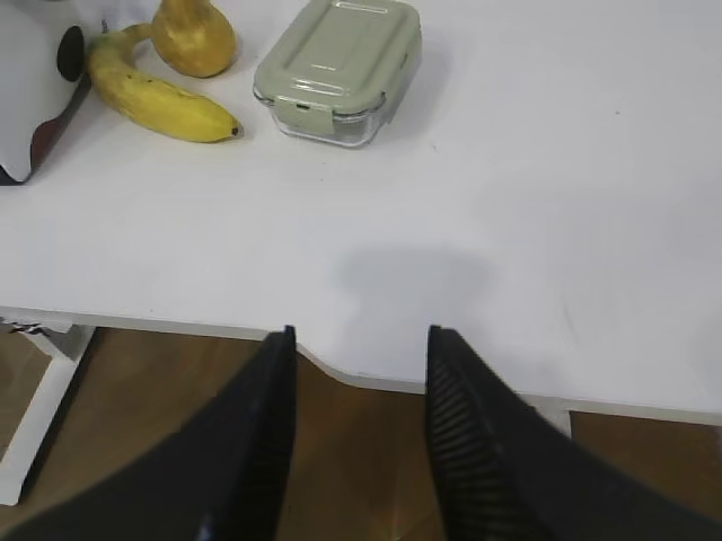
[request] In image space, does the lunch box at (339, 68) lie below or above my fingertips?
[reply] Above.
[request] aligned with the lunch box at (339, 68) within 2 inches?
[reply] Yes.
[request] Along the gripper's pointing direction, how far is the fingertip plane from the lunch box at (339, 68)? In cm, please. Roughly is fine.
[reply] 33
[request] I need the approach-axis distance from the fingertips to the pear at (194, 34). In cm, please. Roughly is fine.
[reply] 41
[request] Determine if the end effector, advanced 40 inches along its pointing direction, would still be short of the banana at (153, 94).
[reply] No.
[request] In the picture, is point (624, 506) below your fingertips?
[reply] Yes.
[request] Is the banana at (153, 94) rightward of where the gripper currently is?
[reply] No.
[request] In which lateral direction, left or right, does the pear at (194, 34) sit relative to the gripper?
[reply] left
